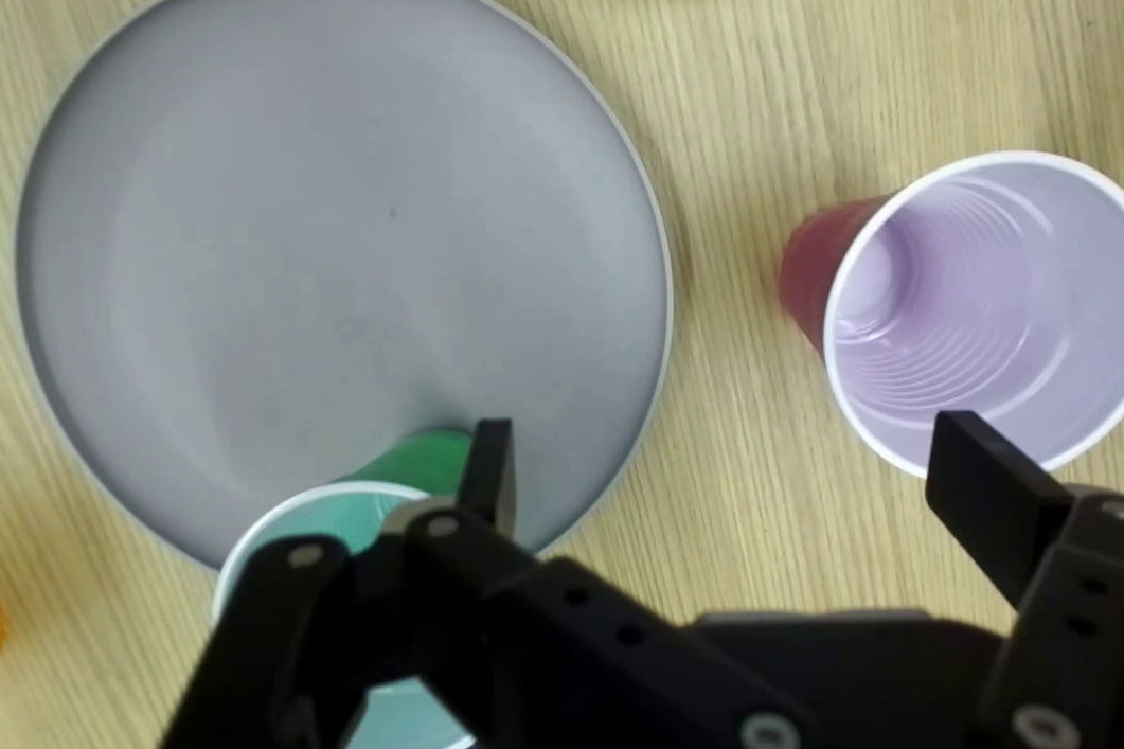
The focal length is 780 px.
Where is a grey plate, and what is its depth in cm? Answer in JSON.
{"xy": [341, 254], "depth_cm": 31.9}
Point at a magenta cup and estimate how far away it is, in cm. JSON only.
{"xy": [973, 286], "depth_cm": 27.8}
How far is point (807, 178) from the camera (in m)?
0.313
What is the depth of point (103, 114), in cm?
30.8
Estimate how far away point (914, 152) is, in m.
0.310
